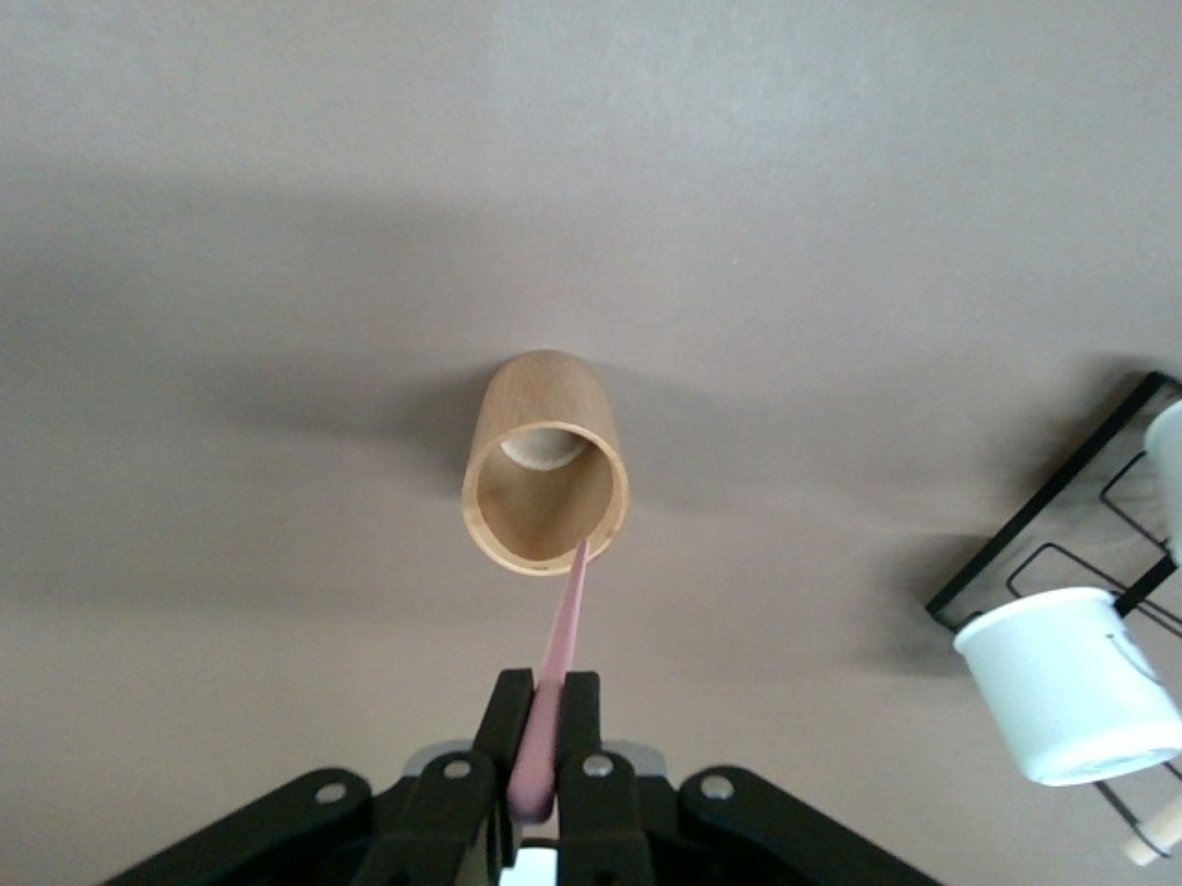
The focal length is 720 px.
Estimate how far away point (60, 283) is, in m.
0.407
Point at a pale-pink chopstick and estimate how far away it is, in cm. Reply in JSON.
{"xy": [530, 783], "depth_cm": 12.2}
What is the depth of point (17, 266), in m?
0.402
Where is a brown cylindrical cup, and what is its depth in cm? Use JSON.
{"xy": [543, 478], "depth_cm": 43.7}
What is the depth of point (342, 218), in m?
0.401
